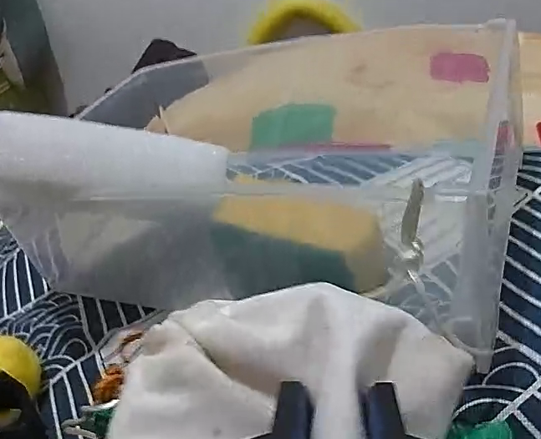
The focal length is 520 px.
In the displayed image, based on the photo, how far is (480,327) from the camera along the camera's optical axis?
158mm

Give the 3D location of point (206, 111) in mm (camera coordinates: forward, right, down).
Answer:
(349, -44, -75)

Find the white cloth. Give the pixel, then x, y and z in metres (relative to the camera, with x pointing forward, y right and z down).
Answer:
(286, 355), at (0.113, 0.003, 0.031)

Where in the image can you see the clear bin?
(478, 223)

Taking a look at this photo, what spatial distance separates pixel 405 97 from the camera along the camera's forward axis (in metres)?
0.282

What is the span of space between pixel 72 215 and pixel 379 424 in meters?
0.175

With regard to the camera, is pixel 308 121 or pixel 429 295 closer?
pixel 429 295

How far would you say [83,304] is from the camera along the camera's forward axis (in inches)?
10.82

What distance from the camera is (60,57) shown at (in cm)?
175.2

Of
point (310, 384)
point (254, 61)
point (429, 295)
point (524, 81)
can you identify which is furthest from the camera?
point (524, 81)

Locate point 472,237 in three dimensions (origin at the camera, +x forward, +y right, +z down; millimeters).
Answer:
(137, 56, 4)

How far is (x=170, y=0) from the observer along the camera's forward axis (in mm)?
1566

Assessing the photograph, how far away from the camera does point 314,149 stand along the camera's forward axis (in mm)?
329

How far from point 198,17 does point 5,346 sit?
1.537 metres

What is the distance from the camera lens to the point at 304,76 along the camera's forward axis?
30.4cm

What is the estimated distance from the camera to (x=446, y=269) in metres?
0.148

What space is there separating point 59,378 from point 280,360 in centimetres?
17.3

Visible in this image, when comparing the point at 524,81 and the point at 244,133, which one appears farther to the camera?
the point at 524,81

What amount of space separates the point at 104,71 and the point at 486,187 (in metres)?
1.835
